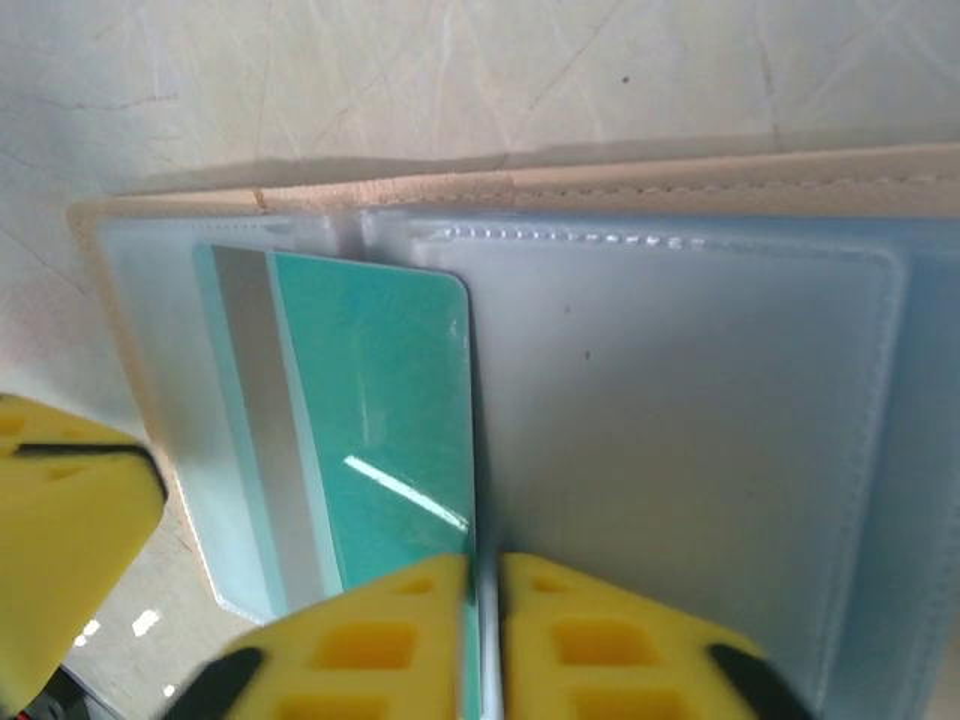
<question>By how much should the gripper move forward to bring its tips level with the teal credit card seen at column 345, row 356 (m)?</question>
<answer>Along the tool axis, the teal credit card seen at column 345, row 356 sits beyond the tool tip by 0.019 m.</answer>
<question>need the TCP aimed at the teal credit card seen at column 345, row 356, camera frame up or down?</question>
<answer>In the gripper's camera frame, the direction toward the teal credit card seen at column 345, row 356 is up.</answer>
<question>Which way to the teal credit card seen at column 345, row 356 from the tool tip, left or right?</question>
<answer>To reach the teal credit card seen at column 345, row 356, the hand has to go left.</answer>
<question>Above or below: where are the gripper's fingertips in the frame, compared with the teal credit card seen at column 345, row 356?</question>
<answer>In the frame, the gripper's fingertips are below the teal credit card seen at column 345, row 356.</answer>
